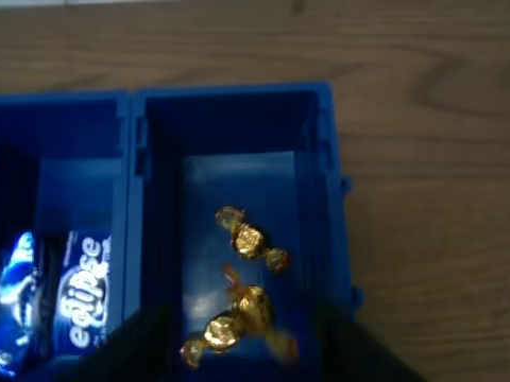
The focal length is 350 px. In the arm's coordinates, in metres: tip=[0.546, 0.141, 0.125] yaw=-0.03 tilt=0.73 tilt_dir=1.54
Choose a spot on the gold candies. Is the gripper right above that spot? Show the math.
Gold candies: pixel (248, 243)
Going straight down, the gripper lands at: (248, 288)
Gap right in the image ~ -0.001 m
Gap up in the image ~ 0.028 m
Image right, in the arm's axes = (cos(yaw), sin(yaw)) = (cos(-0.03), sin(-0.03)) = (1.000, -0.030)
Image up, in the arm's axes = (-sin(yaw), cos(yaw)) = (0.030, 1.000)
Move = gap right * image right + gap up * image up = -0.001 * (1.000, -0.030) + 0.028 * (0.030, 1.000) = (0.000, 0.028) m
Goal = tip + move = (0.546, 0.141) + (0.000, 0.028) = (0.546, 0.169) m
Length of the move = sqrt(0.000**2 + 0.028**2) = 0.028 m
Lined up (within 0.02 m)? 0.028 >= 0.02, so no
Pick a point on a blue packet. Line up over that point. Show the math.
Blue packet: pixel (68, 292)
Going straight down, the gripper lands at: (248, 288)
Gap right in the image ~ -0.103 m
Gap up in the image ~ -0.004 m
Image right, in the arm's axes = (cos(yaw), sin(yaw)) = (cos(-0.03), sin(-0.03)) = (1.000, -0.030)
Image up, in the arm's axes = (-sin(yaw), cos(yaw)) = (0.030, 1.000)
Move = gap right * image right + gap up * image up = -0.103 * (1.000, -0.030) + (-0.004) * (0.030, 1.000) = (-0.103, -0.001) m
Goal = tip + move = (0.546, 0.141) + (-0.103, -0.001) = (0.443, 0.140) m
Length of the move = sqrt((-0.103)**2 + (-0.001)**2) = 0.103 m
Lined up before the move (within 0.02 m)? 0.103 >= 0.02, so no
